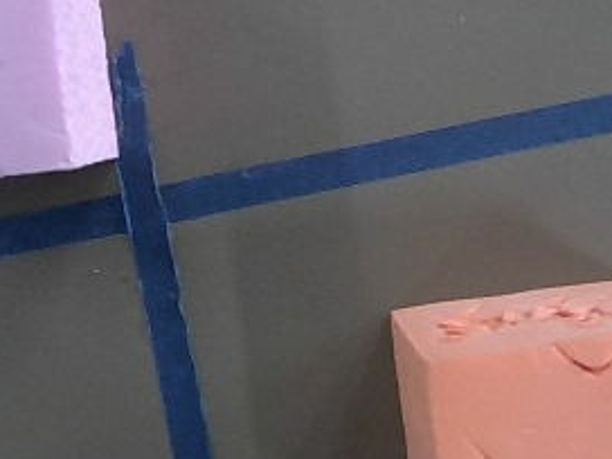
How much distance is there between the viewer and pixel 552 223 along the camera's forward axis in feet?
0.867

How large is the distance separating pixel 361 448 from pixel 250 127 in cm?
8.5

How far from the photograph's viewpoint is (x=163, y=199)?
25.9cm

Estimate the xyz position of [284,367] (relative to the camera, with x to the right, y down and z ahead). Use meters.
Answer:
(-0.005, 0.034, 0.265)

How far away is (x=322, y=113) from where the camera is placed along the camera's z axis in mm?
259

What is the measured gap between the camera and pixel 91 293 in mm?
261

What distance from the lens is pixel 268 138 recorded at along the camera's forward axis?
0.849 ft

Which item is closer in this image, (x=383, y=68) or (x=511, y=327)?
(x=511, y=327)

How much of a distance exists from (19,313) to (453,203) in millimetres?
110

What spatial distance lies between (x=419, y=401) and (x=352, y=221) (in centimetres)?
5.7

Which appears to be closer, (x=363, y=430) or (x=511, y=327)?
(x=511, y=327)

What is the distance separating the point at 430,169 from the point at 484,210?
1.7cm

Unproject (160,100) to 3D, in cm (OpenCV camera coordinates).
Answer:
(-3.6, -3.2, 25.7)

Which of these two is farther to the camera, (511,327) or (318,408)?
(318,408)

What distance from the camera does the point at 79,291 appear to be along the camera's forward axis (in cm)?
26.1

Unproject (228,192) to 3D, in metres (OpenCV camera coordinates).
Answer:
(-0.019, -0.009, 0.260)

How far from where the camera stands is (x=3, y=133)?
19.7 centimetres

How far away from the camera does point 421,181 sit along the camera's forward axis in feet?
0.858

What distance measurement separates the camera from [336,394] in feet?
0.874

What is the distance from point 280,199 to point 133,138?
3.9 centimetres
